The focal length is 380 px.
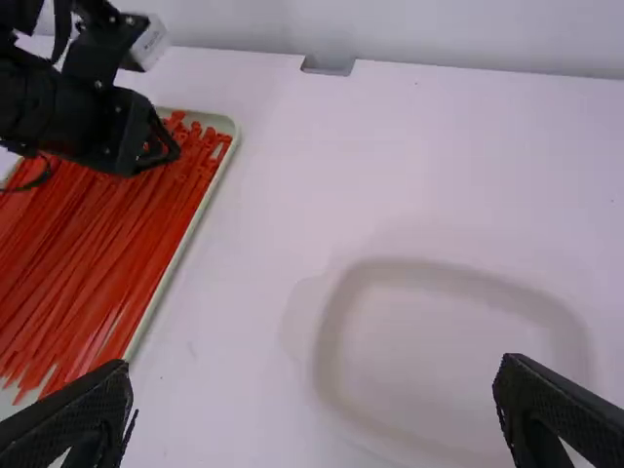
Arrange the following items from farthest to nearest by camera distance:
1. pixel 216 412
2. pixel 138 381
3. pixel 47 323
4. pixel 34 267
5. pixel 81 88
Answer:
pixel 34 267
pixel 47 323
pixel 138 381
pixel 216 412
pixel 81 88

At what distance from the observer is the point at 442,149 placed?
389 millimetres

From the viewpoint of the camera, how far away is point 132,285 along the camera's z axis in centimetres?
35.9

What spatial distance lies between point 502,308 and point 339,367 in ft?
0.450

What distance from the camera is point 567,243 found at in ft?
1.067

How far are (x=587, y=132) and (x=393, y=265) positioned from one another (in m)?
0.251

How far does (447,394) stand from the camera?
284 millimetres

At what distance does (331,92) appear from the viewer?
0.451 m

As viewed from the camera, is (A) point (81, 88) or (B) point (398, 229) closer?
(A) point (81, 88)

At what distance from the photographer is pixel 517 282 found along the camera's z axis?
11.12 inches

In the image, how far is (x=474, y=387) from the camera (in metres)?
0.283

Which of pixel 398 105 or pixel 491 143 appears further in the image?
pixel 398 105

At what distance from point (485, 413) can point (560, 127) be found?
290mm

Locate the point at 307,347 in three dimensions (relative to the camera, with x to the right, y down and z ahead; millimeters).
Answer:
(-4, 78, 275)

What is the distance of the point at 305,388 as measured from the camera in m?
0.262

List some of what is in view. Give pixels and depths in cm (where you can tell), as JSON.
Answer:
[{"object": "dish", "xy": [439, 352], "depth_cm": 29.8}, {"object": "ties", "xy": [89, 245]}]

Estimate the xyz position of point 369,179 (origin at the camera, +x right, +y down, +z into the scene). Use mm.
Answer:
(56, -59, 385)

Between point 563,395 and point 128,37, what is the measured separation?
338 millimetres
